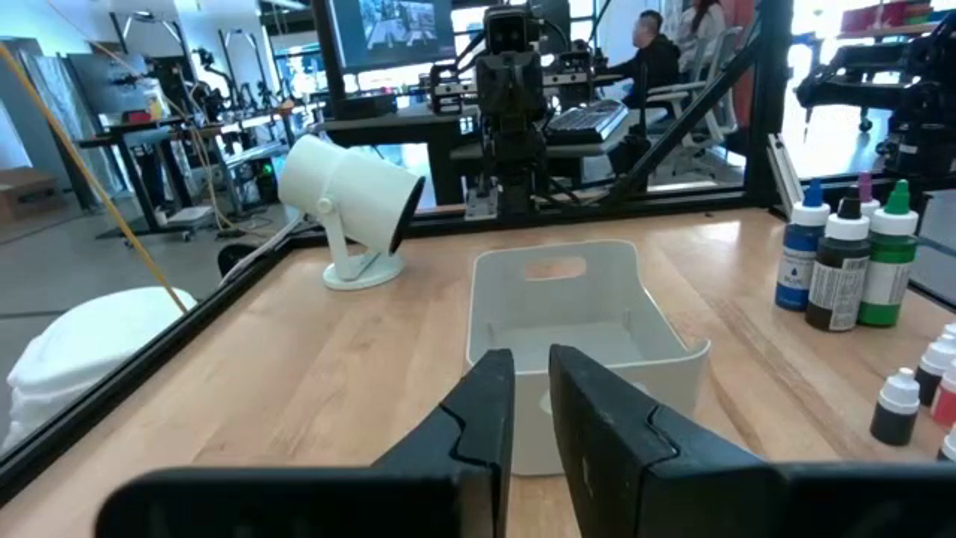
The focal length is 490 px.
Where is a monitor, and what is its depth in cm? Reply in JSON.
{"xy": [393, 32], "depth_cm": 129.7}
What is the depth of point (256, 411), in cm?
39.9
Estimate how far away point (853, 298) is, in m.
0.392
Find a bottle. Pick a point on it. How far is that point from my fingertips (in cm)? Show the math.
Where the fingertips would meet: pixel (526, 359), depth ≈ 11.0 cm
Bottle: pixel (811, 211), depth ≈ 41.1 cm
Ahead = object depth − fingertip depth = 41.1 − 11.0 = 30.1 cm
Right of the fingertips ≈ 27.3 cm
Down from the fingertips ≈ -7.3 cm
Distance = √(ahead² + right² + down²) = √(30.1² + 27.3² + (-7.3)²) = 41.3 cm
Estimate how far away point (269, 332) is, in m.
0.527
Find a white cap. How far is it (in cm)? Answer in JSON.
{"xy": [844, 229], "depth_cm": 38.0}
